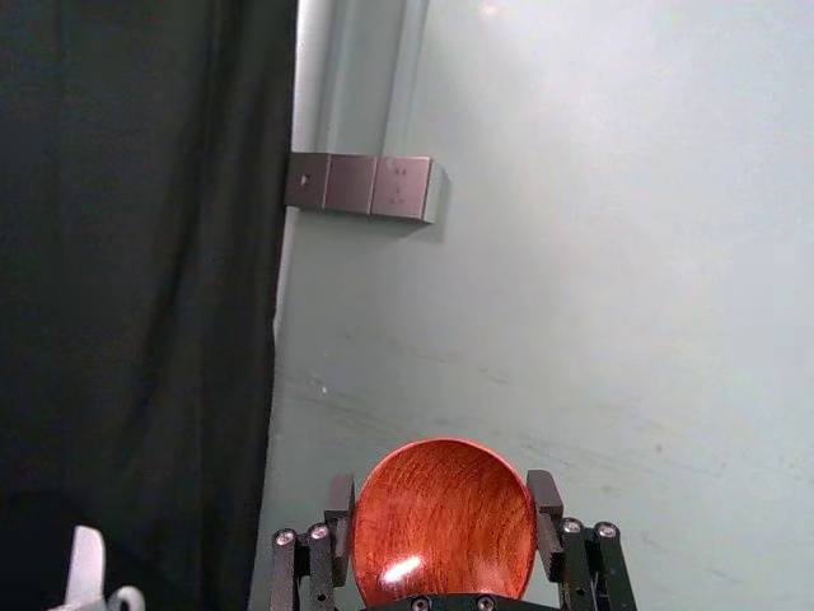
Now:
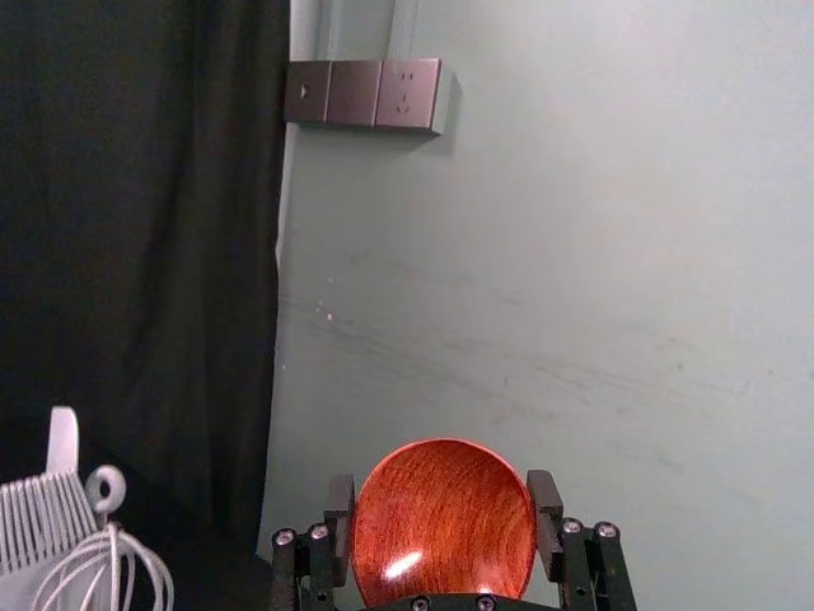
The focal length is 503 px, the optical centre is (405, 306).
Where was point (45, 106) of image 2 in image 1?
[63, 197]
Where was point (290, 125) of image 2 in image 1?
[290, 209]
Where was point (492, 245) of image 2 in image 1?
[481, 326]
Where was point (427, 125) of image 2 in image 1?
[420, 215]
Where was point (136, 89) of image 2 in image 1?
[148, 179]
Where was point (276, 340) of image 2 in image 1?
[271, 411]
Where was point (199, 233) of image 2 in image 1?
[200, 309]
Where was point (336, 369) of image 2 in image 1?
[329, 442]
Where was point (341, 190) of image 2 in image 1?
[337, 269]
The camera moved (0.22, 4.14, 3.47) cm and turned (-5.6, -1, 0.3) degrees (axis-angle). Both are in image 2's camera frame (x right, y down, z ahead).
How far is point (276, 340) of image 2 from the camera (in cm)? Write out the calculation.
Same point in image 1: (271, 411)
Lens distortion: small
Corrected for the turn = (271, 411) rotated by (5.6, 1, -0.3) degrees = (283, 361)
Shift in y = 361 - 340 = 21 px
Pixels from centre = 361 - 306 = 55 px
Depth = (focal length * move down - pixels from centre * move ahead) / shift = (503 * 4.14 - 55 * 3.47) / 21 = (2082.42 - 190.85) / 21 = 1891.57 / 21 = 90.1 cm
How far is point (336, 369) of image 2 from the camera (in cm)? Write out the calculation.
Same point in image 1: (329, 442)
Lens distortion: small
Corrected for the turn = (329, 442) rotated by (5.6, 1, -0.3) degrees = (340, 391)
Shift in y = 391 - 369 = 22 px
Pixels from centre = 391 - 306 = 85 px
Depth = (focal length * move down - pixels from centre * move ahead) / shift = (503 * 4.14 - 85 * 3.47) / 22 = (2082.42 - 294.95) / 22 = 1787.47 / 22 = 81.2 cm
